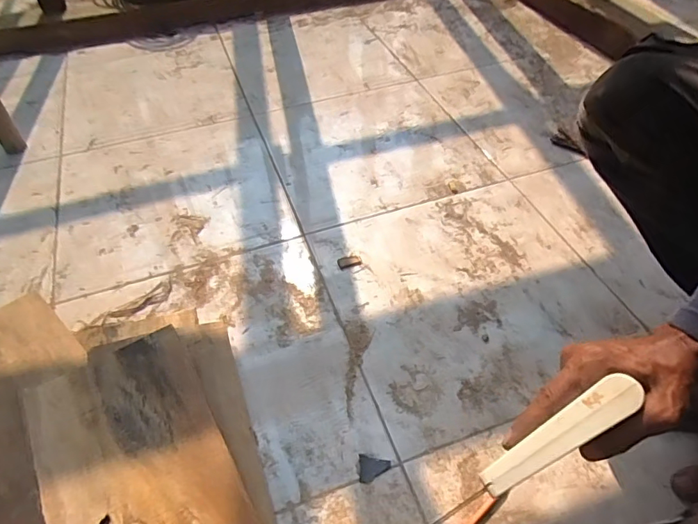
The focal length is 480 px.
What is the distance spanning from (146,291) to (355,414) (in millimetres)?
377

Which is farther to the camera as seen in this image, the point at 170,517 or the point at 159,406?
the point at 159,406

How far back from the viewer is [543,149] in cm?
94.9

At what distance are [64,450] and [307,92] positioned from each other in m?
0.884

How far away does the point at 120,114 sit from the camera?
3.517 feet

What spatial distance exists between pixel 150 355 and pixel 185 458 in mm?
138

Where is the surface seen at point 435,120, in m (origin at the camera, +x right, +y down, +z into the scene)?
(0.187, -0.306, 1.027)

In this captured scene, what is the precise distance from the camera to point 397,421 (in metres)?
0.588

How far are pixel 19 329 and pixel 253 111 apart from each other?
643 millimetres

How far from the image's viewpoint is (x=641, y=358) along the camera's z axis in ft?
1.108

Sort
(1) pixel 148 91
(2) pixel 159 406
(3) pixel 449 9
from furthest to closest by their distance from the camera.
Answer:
(3) pixel 449 9 → (1) pixel 148 91 → (2) pixel 159 406

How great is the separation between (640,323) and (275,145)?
0.719m

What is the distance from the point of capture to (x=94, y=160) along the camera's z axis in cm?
96.6

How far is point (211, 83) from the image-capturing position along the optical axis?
1159mm

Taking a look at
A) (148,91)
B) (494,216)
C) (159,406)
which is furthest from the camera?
(148,91)

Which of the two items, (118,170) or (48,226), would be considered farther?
(118,170)

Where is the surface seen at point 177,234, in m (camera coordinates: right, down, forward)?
(-0.293, -0.048, 0.815)

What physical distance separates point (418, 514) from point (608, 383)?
0.290m

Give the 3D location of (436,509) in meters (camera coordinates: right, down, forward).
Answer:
(0.097, 0.273, 0.526)

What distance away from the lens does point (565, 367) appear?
1.161ft

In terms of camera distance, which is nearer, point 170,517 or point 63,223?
point 170,517

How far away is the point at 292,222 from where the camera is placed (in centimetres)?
82.7

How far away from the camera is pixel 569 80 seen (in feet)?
3.673
